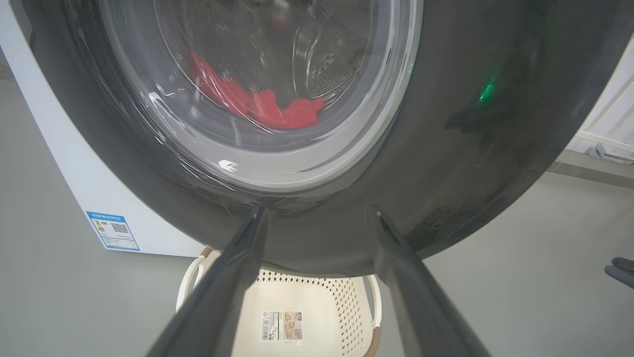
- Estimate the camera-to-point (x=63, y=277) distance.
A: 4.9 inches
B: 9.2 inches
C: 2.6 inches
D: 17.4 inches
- D
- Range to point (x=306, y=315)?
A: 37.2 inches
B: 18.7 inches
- B
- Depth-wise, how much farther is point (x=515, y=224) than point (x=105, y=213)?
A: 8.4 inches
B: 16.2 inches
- B
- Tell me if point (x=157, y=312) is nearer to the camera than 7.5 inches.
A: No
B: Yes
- A
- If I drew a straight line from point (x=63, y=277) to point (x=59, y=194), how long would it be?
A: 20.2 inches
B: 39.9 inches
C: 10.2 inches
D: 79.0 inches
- C
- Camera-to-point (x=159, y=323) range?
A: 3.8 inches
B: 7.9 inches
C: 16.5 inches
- C
